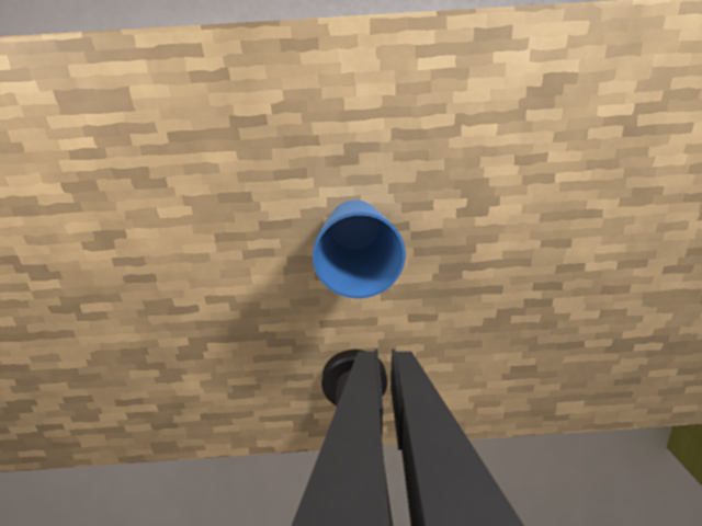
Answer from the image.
What depth does the camera see the cup @ (358, 251) at in inches? Leave out the unit.
19.7

Which one is farther, camera-wise: the spot at (210, 453) or the spot at (598, 279)?
spot at (210, 453)

The spot at (507, 445) closer than 31 in to the lens? (yes/no)
no

what depth is the spot at (557, 361) at
(in inches) Leave out the unit.
23.0

How far into the scene is the spot at (14, 240), counting from the camera in inches? Leave out the unit.
19.3

depth of the spot at (160, 339)
(in inches) Leave out the unit.
21.6

distance the spot at (160, 339) and the cup @ (358, 251)
(in inches) Leave out the unit.
11.3

